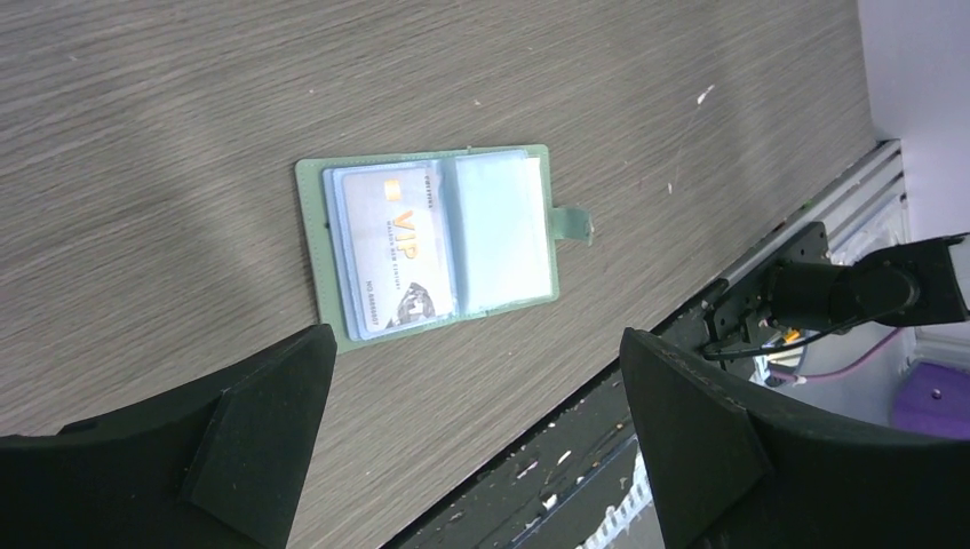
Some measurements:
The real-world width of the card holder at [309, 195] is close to 0.10 m.
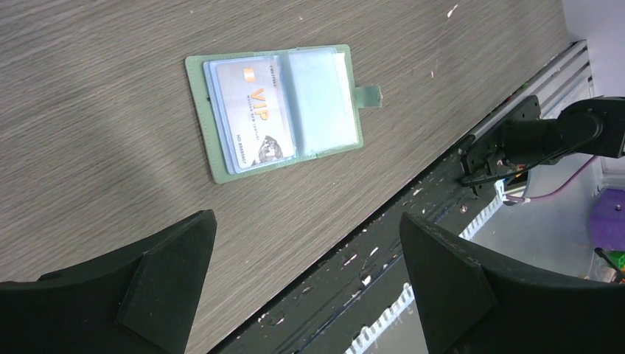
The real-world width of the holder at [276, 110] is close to 0.10 m.
